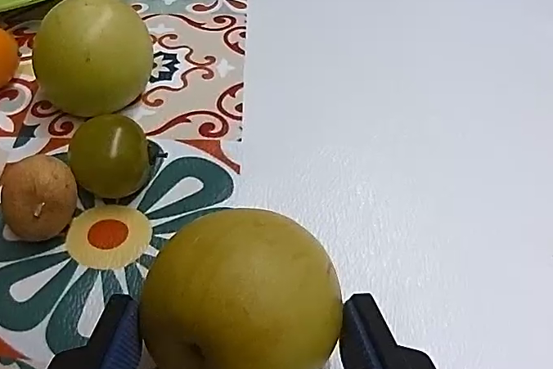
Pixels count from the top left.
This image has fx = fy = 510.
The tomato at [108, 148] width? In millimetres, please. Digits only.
27
